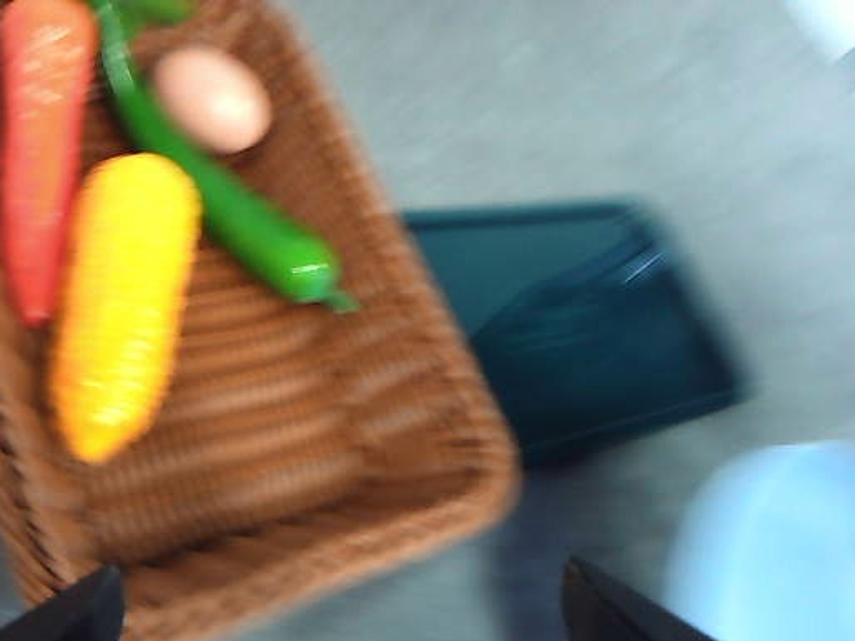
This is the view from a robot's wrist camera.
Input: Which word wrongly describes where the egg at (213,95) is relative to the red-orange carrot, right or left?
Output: left
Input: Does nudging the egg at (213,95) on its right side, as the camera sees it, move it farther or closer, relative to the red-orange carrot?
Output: closer
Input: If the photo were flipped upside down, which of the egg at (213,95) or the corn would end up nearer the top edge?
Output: the corn
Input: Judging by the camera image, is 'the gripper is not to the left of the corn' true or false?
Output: true
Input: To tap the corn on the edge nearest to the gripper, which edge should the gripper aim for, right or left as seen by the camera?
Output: right
